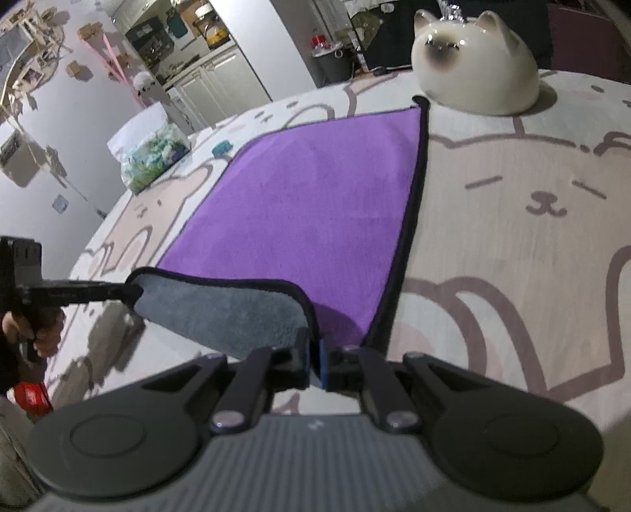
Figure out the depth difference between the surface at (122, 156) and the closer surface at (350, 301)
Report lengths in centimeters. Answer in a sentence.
The difference in camera distance, the surface at (122, 156) minus the surface at (350, 301), is 35.9 cm.
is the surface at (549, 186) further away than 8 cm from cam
Yep.
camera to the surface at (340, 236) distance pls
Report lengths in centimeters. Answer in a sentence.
The surface at (340, 236) is at a depth of 23.4 cm.
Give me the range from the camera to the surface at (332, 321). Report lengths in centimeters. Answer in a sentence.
The camera sees the surface at (332, 321) at a depth of 19.4 cm.
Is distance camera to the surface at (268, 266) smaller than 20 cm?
Nope.
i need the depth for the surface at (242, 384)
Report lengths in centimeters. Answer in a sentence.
The range from the camera to the surface at (242, 384) is 7.2 cm.
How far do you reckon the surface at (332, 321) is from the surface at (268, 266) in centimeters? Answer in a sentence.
The vector from the surface at (332, 321) to the surface at (268, 266) has a length of 8.4 cm.
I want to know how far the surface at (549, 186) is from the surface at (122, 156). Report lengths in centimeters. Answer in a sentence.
Measured point to point, the surface at (549, 186) and the surface at (122, 156) are 78.5 cm apart.
